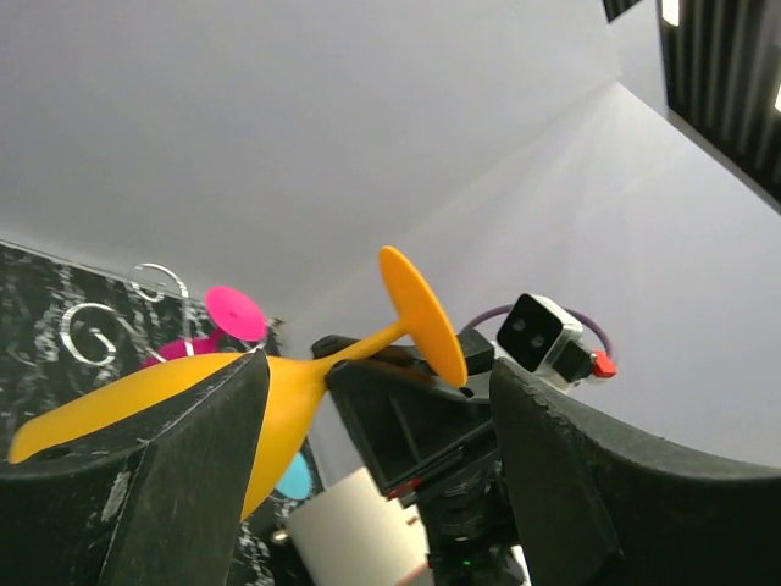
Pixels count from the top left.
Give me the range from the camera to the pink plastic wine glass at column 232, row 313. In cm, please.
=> around 51 centimeters
